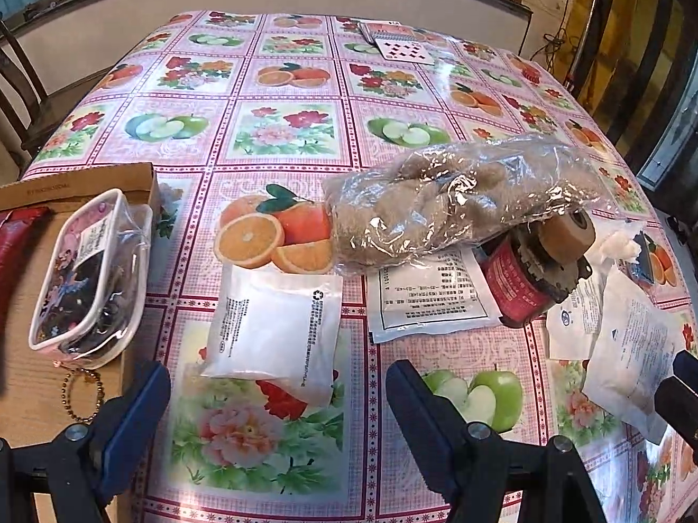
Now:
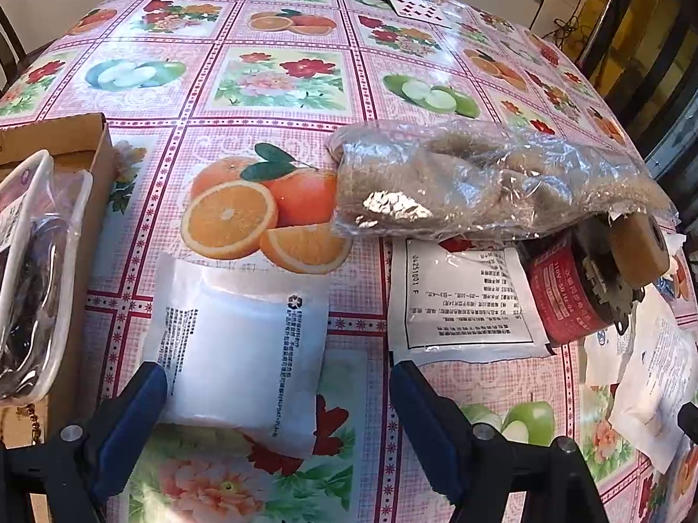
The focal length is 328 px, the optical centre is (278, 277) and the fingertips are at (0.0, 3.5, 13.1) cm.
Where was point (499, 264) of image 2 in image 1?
[455, 261]
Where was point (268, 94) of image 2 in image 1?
[275, 144]
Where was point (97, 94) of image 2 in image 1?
[137, 144]
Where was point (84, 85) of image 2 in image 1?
[125, 135]
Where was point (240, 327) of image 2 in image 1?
[279, 311]
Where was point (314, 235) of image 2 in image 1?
[312, 250]
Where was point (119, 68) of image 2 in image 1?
[153, 122]
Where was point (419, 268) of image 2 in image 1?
[388, 271]
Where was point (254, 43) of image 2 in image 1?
[262, 98]
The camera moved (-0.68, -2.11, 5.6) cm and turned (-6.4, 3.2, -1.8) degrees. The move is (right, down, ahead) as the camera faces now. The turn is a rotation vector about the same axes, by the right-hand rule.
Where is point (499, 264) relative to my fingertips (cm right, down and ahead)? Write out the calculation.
In image 1: (455, 261)
Lens distortion: too large to triangulate
Depth ≈ 14.0 cm
Right of the camera ≈ 11.3 cm
Down from the camera ≈ -0.7 cm
Offset = (right, down, depth) - fingertips = (11.3, -0.7, 14.0) - (0.0, 3.5, 13.1) = (11.3, -4.2, 0.9) cm
Between the fingers? no
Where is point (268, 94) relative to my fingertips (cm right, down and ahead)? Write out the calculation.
In image 1: (275, 144)
Lens distortion: too large to triangulate
Depth ≈ 19.8 cm
Right of the camera ≈ -0.7 cm
Down from the camera ≈ -12.5 cm
Offset = (right, down, depth) - fingertips = (-0.7, -12.5, 19.8) - (0.0, 3.5, 13.1) = (-0.7, -16.0, 6.7) cm
Between the fingers? no
